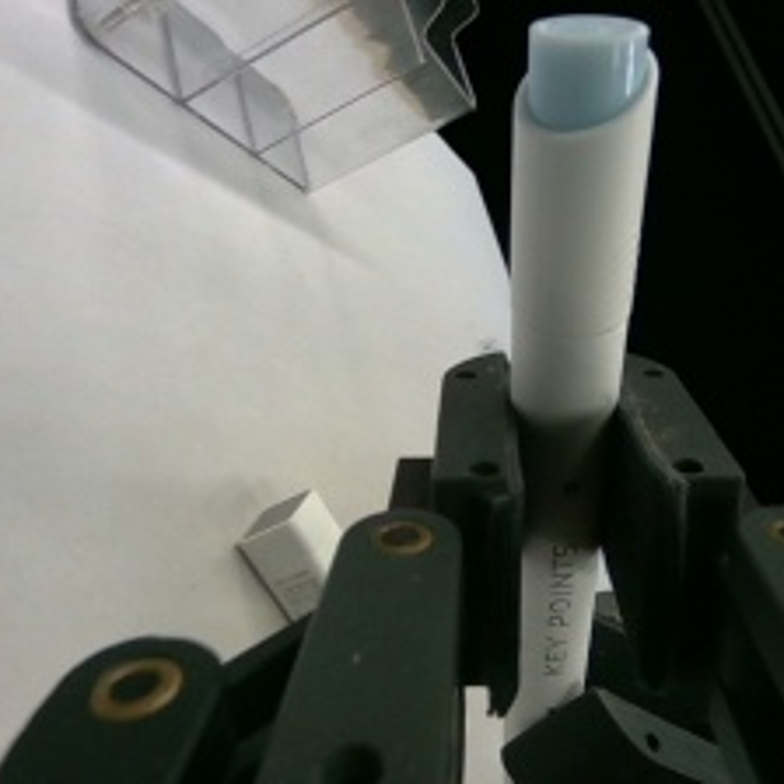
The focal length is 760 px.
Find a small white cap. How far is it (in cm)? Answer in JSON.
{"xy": [292, 551], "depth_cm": 20.4}
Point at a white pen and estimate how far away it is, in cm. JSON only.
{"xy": [579, 243], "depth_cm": 8.0}
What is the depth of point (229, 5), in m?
0.236
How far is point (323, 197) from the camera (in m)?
0.361
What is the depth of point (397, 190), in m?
0.476
